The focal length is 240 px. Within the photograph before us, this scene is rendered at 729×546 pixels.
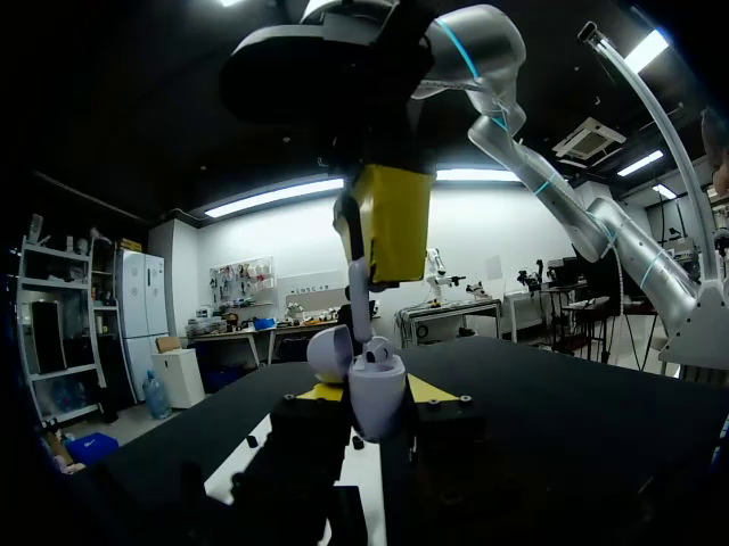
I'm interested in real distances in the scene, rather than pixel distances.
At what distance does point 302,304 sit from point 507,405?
9.864 ft

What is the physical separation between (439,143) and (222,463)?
3726 millimetres

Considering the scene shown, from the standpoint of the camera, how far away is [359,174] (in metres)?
0.076

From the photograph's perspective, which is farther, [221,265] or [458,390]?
[221,265]

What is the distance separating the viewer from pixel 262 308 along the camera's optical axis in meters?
3.005

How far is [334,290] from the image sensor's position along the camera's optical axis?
3.030 meters

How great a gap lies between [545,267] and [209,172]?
17.808ft

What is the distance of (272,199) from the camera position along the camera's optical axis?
2.911 meters

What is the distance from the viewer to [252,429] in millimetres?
246

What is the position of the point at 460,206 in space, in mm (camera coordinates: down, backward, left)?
(-1171, -3242, -1156)

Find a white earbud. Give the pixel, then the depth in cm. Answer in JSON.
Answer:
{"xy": [360, 299], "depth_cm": 8.7}

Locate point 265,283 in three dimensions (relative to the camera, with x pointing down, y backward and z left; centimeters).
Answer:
(-3.8, -305.0, 159.3)

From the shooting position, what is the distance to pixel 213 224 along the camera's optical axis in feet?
10.419

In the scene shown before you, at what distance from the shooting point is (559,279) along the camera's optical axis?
235.2 cm

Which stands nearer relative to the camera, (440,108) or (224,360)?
(440,108)

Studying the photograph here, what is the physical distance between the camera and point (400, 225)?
0.075m

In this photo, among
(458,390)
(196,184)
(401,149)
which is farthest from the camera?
(196,184)

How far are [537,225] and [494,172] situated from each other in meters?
1.137
